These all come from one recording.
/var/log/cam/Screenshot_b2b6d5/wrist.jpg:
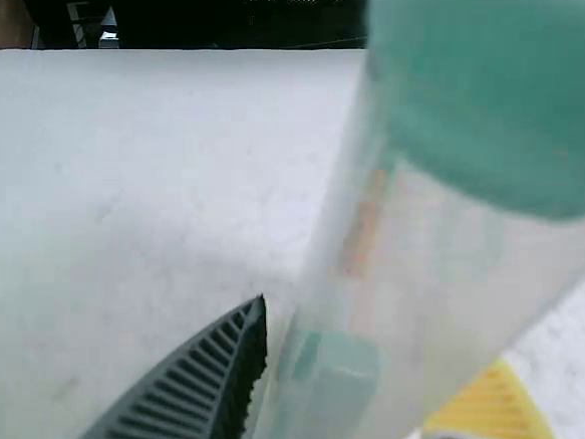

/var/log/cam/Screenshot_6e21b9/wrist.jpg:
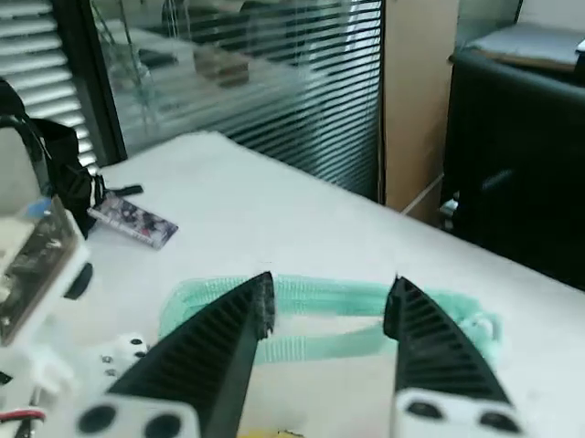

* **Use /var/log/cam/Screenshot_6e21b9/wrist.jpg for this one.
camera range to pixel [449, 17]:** 1180 mm
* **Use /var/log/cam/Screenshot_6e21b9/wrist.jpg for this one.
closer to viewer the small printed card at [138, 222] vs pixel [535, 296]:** pixel [535, 296]
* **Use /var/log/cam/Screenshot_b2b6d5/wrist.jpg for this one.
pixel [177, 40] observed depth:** 581 mm
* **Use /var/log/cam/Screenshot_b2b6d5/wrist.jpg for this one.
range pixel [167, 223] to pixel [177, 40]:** 379 mm
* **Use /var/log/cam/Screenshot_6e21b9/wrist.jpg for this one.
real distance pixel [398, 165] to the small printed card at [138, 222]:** 848 mm
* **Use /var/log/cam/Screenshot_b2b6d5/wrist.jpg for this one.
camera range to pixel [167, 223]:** 288 mm
